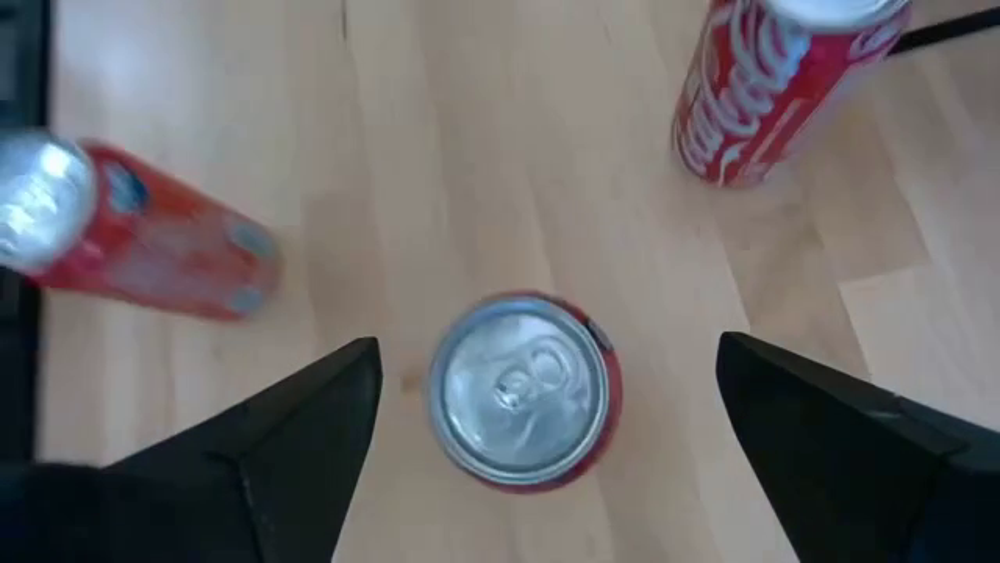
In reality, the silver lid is 0.057 m wide.
